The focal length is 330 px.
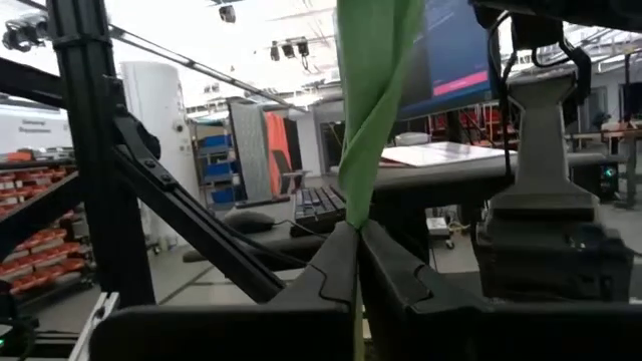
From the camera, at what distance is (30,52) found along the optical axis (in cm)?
386.0

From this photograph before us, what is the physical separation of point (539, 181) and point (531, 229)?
4.9 cm

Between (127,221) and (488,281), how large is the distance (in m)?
0.313

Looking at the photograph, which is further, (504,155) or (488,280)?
(504,155)

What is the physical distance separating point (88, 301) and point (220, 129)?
115.69 inches

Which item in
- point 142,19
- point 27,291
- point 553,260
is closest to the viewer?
point 553,260

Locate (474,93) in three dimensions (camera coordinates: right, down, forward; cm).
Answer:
(26.0, -15.4, 56.1)

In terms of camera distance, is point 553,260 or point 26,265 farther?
point 26,265

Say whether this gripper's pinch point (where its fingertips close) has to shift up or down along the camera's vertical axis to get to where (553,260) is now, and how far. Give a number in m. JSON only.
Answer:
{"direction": "down", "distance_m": 0.036}

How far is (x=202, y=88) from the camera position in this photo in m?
4.404

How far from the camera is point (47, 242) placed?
2842 millimetres

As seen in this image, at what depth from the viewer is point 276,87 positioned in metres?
4.513

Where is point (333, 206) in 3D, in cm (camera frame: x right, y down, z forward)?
(1.6, 4.6, 63.1)

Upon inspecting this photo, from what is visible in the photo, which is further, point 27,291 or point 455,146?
point 27,291

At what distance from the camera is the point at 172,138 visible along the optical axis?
3913 mm

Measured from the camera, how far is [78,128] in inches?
10.77

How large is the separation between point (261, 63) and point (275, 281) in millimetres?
4558

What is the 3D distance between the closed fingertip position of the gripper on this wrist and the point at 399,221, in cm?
47.6

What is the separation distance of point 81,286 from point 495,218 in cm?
370.6

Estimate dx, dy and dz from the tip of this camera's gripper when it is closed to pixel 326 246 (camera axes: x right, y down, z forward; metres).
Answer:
(-0.010, -0.002, -0.025)

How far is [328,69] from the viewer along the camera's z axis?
4.537 metres

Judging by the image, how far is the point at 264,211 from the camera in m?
0.816

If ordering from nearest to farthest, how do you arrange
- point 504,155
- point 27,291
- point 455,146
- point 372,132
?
point 372,132 → point 504,155 → point 455,146 → point 27,291

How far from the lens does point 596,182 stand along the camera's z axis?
3.597 metres

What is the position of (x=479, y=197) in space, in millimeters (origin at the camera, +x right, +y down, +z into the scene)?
(271, 26, 565)

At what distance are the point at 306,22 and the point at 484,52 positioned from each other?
169.63 inches

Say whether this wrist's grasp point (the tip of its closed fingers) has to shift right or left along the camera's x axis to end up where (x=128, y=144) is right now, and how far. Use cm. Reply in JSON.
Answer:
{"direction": "left", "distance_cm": 18.1}
